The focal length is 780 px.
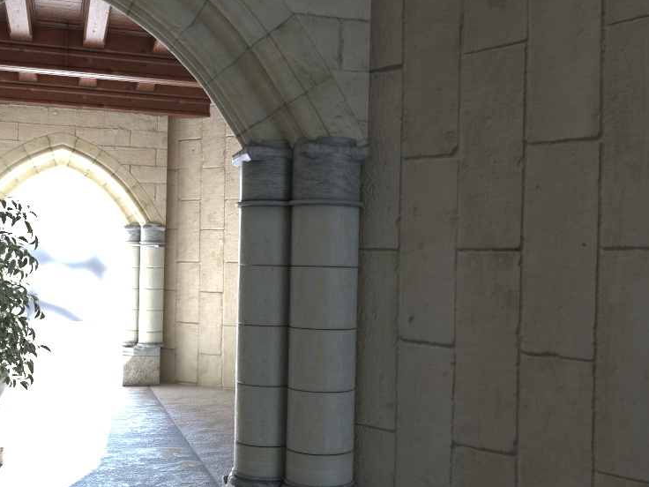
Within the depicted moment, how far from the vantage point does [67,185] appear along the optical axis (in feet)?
32.5

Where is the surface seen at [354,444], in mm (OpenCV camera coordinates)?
(119, 786, 3033)

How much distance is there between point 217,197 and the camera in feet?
27.7

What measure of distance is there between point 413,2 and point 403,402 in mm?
1475

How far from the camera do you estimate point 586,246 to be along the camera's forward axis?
8.04 feet

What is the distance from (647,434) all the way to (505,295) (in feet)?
1.99

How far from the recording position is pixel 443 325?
278 cm

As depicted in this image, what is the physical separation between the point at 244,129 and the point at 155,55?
421 centimetres

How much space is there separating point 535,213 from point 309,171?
825 millimetres

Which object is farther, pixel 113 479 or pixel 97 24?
pixel 97 24

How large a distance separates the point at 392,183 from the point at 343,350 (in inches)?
25.8

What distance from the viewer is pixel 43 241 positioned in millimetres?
9796

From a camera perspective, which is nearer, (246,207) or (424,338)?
(424,338)

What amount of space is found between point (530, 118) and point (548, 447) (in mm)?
1059

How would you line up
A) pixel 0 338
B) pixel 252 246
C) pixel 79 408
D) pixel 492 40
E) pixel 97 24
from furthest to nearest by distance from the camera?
pixel 79 408 → pixel 97 24 → pixel 0 338 → pixel 252 246 → pixel 492 40

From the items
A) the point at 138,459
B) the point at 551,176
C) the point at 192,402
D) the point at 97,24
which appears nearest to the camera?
the point at 551,176

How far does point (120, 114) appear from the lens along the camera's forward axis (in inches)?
328

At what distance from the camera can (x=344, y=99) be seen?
9.68ft

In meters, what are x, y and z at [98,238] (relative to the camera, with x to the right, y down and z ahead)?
(-2.94, -0.06, 10.02)

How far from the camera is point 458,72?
9.17 ft

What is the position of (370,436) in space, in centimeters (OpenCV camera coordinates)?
(18, 74, 298)

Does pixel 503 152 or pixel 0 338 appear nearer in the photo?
pixel 503 152

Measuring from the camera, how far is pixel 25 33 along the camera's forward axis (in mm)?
6303
